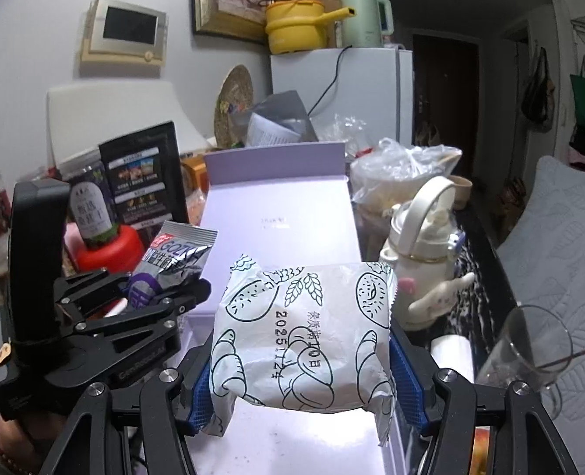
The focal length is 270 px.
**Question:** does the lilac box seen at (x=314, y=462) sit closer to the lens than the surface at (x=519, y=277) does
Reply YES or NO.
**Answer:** YES

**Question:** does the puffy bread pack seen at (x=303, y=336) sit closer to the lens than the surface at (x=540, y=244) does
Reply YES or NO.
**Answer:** YES

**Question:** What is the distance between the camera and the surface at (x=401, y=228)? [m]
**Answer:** 0.273 m

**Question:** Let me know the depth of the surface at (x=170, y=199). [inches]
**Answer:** 14.8 in

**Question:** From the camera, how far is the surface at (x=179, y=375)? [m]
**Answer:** 0.074 m

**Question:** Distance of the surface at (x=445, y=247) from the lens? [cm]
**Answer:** 25.1 cm

